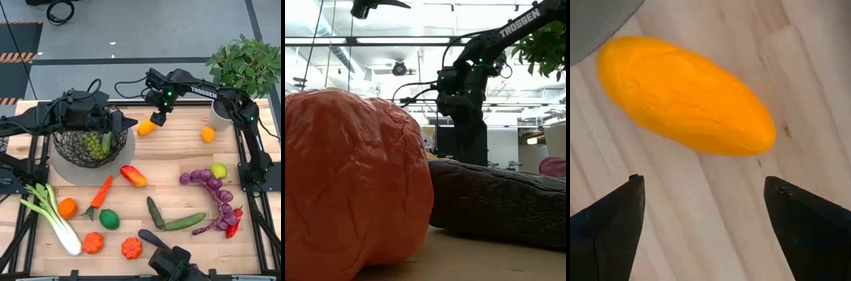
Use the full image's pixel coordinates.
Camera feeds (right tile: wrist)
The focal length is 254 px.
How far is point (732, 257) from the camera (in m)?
0.198
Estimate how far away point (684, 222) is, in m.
0.200
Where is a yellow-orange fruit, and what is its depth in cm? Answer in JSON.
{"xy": [686, 98], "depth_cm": 13.4}
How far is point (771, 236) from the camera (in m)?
0.191
